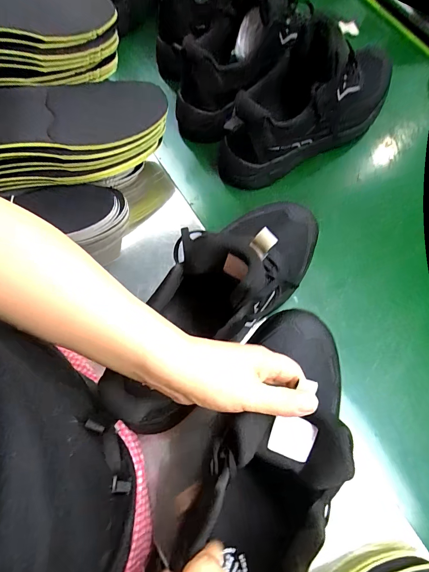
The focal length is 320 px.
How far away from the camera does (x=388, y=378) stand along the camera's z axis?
421 millimetres

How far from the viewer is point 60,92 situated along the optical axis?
413 millimetres

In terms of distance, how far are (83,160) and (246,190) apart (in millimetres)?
242

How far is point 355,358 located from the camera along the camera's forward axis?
16.86 inches

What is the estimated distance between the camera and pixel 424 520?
1.254ft

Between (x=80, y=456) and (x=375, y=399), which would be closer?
(x=80, y=456)

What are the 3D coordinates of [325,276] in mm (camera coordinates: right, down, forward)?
(155, -13, 453)

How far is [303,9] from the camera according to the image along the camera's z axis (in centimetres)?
44.6

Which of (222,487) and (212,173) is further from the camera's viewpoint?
(212,173)

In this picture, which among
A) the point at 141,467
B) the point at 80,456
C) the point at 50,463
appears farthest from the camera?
the point at 141,467

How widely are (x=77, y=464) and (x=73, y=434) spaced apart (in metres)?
0.020

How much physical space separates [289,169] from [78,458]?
45.1 cm

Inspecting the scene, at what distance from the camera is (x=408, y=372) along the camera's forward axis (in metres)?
0.423

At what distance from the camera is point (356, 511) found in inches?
15.40

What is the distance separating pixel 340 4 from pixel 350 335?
74.7 centimetres

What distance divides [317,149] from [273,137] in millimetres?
108

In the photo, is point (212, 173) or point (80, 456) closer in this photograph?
point (80, 456)

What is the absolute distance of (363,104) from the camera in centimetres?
48.9

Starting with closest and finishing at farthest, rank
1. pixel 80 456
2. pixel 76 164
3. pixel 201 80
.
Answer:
pixel 80 456, pixel 76 164, pixel 201 80

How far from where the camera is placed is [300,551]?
0.239 m

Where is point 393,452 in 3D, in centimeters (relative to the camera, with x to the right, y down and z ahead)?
(22.5, 20.8, 40.7)

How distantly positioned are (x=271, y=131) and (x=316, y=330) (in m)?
0.253

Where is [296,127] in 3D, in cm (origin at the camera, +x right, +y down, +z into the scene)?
(10.7, -20.8, 42.8)
